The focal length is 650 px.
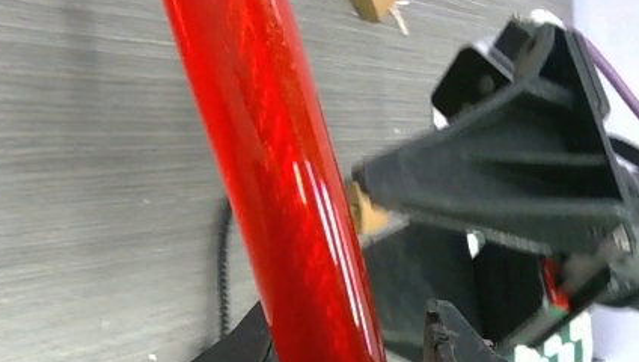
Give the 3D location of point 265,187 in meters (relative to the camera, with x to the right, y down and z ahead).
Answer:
(-0.006, 0.001, 0.072)

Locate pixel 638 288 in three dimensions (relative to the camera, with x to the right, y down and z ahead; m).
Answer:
(0.126, 0.042, 0.244)

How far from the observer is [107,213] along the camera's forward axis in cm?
32.4

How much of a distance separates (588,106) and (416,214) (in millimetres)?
82

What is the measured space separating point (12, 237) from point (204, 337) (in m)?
0.11

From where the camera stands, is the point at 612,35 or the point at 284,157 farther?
the point at 612,35

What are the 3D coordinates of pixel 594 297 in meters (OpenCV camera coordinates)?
(0.096, 0.040, 0.215)

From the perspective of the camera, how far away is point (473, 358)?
99mm

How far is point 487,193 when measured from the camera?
190 millimetres

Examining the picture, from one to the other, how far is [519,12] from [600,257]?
51.0 centimetres

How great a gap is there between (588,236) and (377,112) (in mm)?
299

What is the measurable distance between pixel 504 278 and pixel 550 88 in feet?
0.24

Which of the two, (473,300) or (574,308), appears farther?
(473,300)

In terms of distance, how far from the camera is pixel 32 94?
30.1 cm

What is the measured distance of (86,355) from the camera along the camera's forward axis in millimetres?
311

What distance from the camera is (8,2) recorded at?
29.5cm

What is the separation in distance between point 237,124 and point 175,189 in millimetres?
288

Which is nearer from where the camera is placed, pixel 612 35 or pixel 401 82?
pixel 401 82

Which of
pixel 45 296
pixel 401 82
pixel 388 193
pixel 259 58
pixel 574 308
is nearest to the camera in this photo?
pixel 259 58

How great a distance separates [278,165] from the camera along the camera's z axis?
72 millimetres

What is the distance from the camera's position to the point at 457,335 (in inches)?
4.38

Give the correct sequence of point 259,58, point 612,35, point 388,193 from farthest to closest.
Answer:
point 612,35, point 388,193, point 259,58

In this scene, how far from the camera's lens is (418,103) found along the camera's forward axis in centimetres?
52.2
